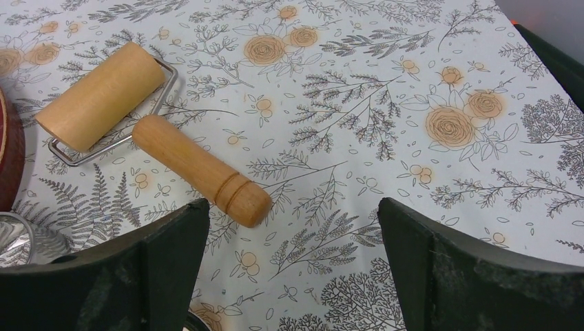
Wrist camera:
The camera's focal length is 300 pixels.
### Depth estimate for the surface at x=445, y=75, please. (in cm) Roughly is fine.
27 centimeters

### What depth would a depth sensor at the camera report for the surface at x=379, y=52, in cm? Roughly is fine.
28 centimeters

### How far away does the surface at x=77, y=110 sit from the point where this was shot, in cm? Roughly is fine.
22 centimeters

### Less than 62 centimeters between the lens and the surface at x=386, y=112? Answer yes or no.
yes

### Give me the range from the camera to the surface at x=428, y=187. (in cm) Roughly is fine.
22 centimeters

